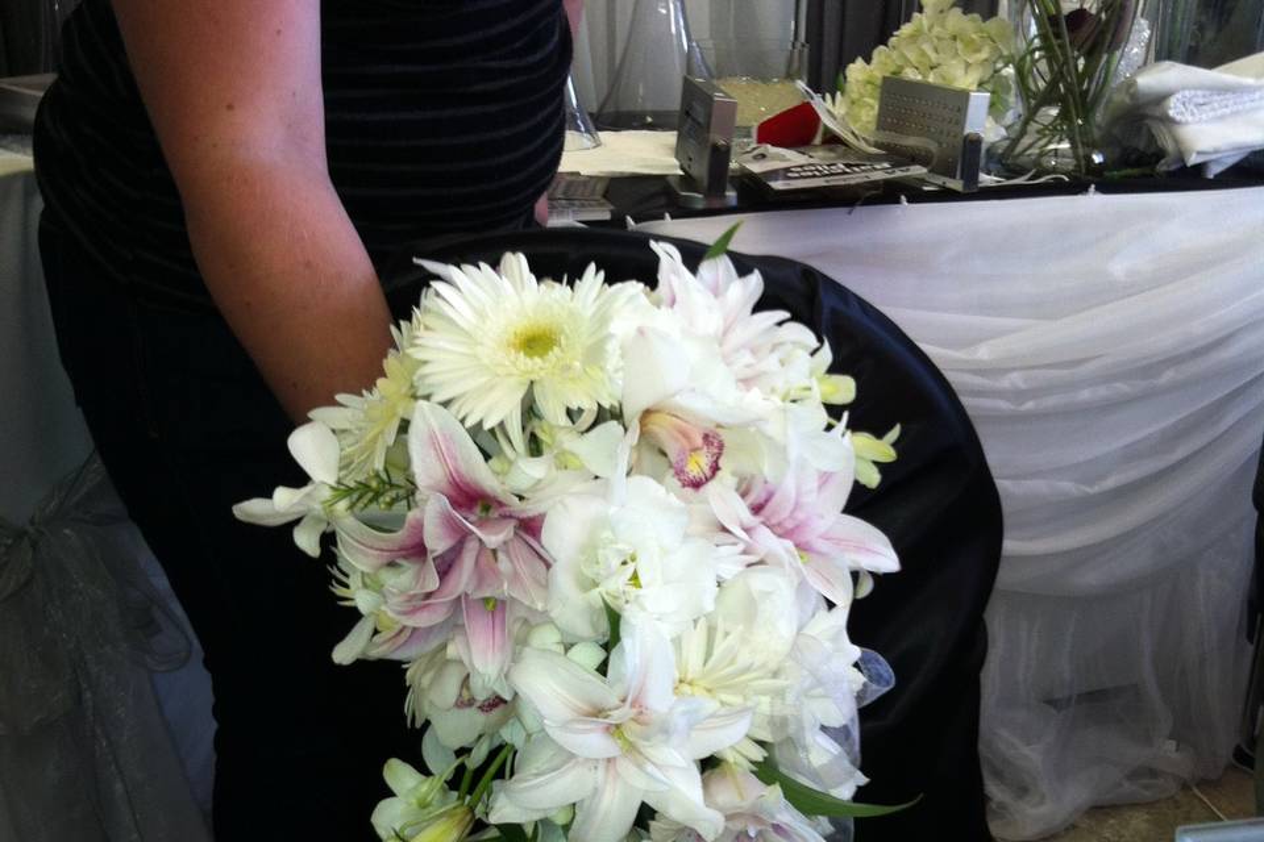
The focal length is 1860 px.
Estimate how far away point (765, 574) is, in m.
0.961
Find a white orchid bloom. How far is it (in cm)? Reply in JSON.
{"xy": [626, 561], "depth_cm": 91.5}
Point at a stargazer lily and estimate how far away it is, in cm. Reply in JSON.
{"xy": [454, 546], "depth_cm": 95.6}
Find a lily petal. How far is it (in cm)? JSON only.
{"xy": [560, 687], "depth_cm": 92.0}
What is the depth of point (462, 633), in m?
0.959
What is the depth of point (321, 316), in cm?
117.4
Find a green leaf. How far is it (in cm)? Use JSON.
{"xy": [820, 799], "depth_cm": 99.0}
